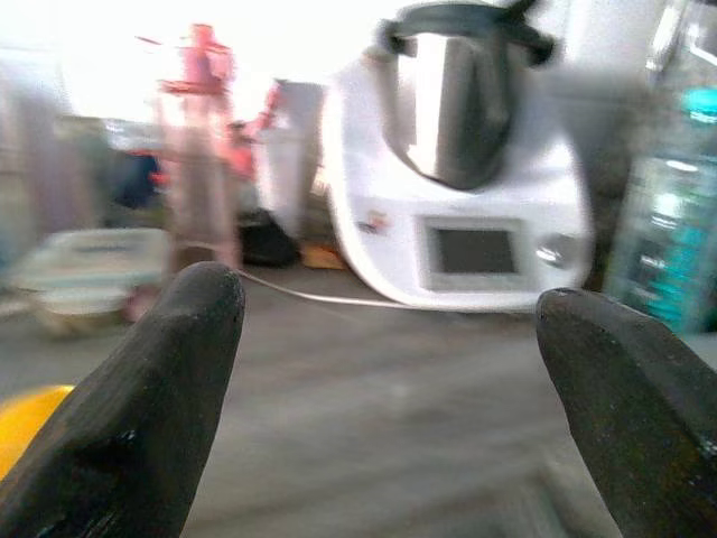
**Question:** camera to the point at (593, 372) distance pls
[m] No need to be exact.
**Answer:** Around 0.08 m.

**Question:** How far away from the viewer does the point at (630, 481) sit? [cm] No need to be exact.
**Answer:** Around 7 cm.

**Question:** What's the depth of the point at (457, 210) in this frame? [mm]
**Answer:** Around 492 mm.

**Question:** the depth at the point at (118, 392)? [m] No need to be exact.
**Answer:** Around 0.06 m.

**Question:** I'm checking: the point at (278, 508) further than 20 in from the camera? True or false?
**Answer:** False.

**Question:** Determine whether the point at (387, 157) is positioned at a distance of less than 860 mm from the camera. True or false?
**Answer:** True.

